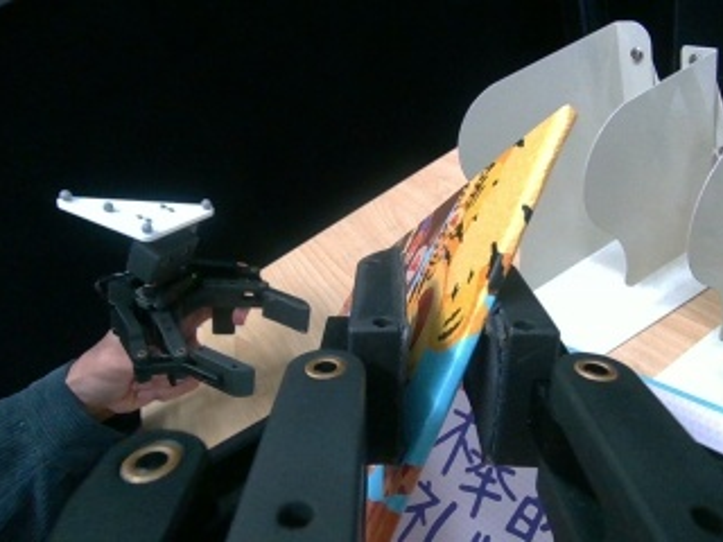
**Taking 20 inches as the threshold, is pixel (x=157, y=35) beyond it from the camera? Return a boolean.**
True

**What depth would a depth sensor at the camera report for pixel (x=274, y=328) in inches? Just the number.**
20

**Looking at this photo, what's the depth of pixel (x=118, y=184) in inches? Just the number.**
44

